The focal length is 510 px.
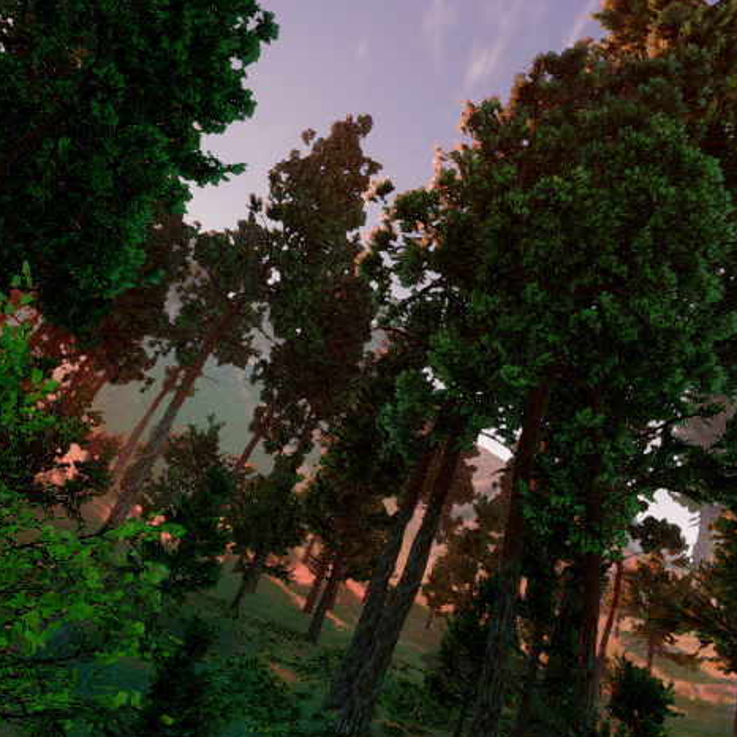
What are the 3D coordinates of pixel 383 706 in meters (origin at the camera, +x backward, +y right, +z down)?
(-23.21, 0.66, 14.78)

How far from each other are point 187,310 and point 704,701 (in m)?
64.1

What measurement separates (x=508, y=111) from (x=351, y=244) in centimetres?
3402

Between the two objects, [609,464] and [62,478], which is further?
[62,478]

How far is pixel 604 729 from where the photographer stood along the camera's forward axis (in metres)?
11.9

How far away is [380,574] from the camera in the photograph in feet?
70.0

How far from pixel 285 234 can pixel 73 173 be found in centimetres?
3432

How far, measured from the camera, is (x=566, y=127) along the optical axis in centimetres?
2156

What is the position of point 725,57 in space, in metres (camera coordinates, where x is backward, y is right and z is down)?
(-29.52, 21.64, -18.92)

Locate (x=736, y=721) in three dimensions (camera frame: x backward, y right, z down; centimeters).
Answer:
(-3901, 2729, 2608)

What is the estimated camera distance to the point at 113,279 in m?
12.8

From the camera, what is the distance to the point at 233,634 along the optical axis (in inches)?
1095

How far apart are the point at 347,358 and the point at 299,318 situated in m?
9.03

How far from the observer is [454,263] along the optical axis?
19796 millimetres

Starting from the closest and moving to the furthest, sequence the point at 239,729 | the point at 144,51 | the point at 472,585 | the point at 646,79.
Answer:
the point at 144,51 < the point at 239,729 < the point at 646,79 < the point at 472,585

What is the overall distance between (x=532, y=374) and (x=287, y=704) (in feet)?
52.0

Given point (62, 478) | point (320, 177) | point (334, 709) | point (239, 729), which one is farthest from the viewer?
point (62, 478)

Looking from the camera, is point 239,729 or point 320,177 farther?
point 320,177

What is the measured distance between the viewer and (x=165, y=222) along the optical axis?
54.0m

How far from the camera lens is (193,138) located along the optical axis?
14.0m

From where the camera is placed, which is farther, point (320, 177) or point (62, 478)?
point (62, 478)

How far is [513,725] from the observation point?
26461mm

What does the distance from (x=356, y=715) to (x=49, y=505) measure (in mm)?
19146
